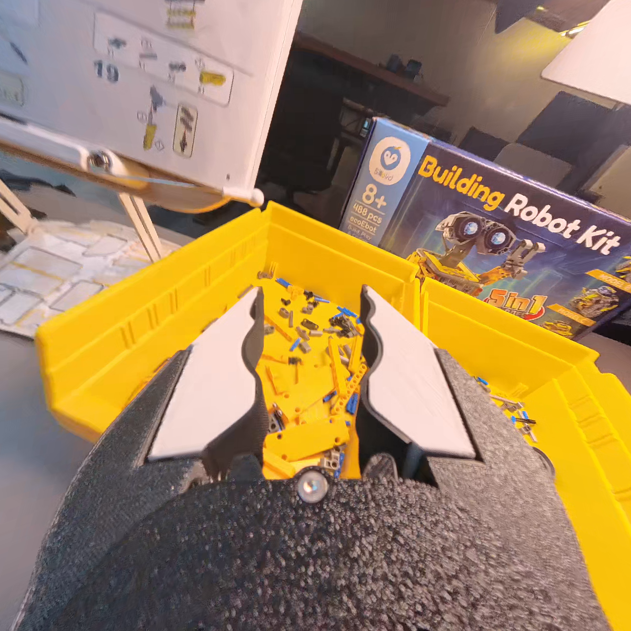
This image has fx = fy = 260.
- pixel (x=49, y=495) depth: 16.9 cm
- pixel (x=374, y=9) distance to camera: 216.7 cm
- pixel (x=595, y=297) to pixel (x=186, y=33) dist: 40.7 cm
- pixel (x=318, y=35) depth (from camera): 234.9 cm
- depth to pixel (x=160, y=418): 6.8 cm
